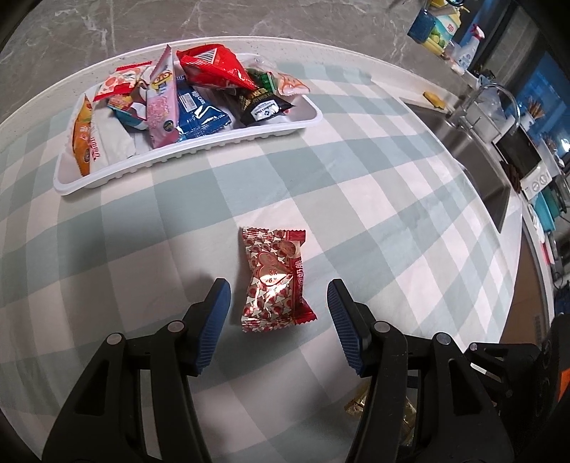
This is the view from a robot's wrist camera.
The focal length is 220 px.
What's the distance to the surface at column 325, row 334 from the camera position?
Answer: 14.5 cm
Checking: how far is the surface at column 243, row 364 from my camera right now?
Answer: 12.5 cm
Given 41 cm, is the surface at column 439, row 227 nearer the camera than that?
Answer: yes
